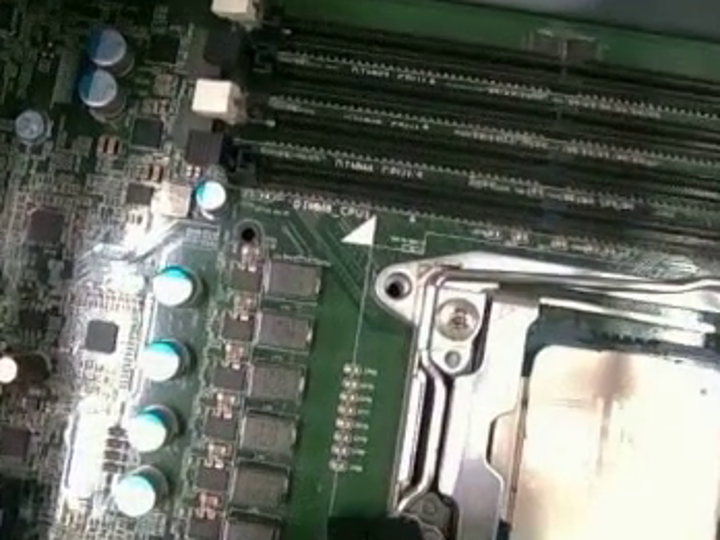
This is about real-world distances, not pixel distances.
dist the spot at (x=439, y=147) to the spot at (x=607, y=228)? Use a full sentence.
The direct distance between the spot at (x=439, y=147) and the spot at (x=607, y=228) works out to 3.9 cm.
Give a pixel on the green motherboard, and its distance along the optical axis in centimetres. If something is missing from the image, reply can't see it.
(x=50, y=270), 17.1 cm
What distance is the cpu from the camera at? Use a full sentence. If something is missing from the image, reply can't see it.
From where the picture was taken, the cpu is about 16.5 cm away.
